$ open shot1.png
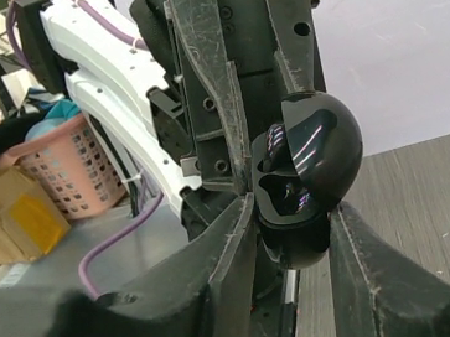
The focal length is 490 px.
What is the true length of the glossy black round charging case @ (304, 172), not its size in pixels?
approximately 0.048m
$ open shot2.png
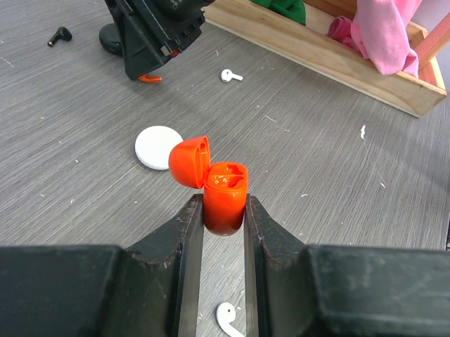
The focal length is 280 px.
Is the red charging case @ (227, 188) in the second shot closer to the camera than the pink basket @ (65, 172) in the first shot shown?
yes
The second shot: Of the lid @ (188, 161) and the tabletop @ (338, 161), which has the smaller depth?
the lid
